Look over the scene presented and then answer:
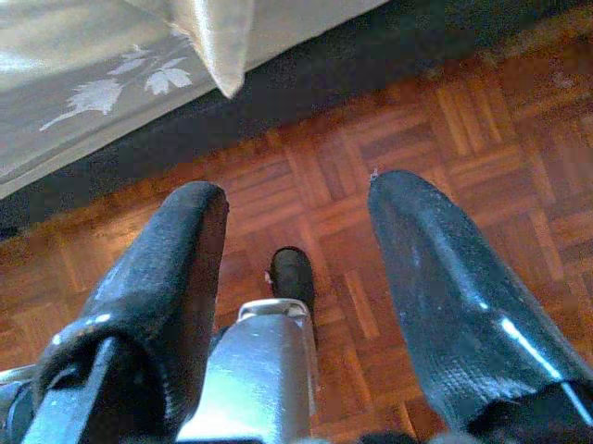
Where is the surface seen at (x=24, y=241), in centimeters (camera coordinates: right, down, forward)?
(-53.1, 4.6, 73.3)

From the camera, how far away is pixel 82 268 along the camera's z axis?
0.723 m

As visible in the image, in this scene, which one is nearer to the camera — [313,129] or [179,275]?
[179,275]

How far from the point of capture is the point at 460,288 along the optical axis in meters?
0.058

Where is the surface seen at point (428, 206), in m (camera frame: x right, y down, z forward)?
(0.026, -0.002, 0.072)

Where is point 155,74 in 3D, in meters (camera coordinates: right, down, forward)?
(-0.131, -0.136, 0.352)

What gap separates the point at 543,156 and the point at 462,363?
0.717 m

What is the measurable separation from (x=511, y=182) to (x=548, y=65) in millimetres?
203

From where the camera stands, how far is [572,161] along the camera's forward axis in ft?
2.081

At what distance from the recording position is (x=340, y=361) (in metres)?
0.692

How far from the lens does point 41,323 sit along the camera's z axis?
0.756 metres

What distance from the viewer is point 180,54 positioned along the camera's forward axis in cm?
33.1

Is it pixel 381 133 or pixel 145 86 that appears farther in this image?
pixel 381 133

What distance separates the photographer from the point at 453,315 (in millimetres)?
60

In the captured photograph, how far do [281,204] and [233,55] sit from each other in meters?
0.440

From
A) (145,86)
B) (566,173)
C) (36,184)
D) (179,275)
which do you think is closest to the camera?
(179,275)

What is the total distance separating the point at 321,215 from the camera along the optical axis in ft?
2.207

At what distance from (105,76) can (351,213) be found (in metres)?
0.451

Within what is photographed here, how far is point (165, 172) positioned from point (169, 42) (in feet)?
1.315

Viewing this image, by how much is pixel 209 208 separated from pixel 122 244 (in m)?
0.702

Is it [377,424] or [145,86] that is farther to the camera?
[377,424]

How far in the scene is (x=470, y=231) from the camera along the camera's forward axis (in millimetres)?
66

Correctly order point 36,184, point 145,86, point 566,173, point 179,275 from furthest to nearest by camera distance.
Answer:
point 566,173 → point 36,184 → point 145,86 → point 179,275
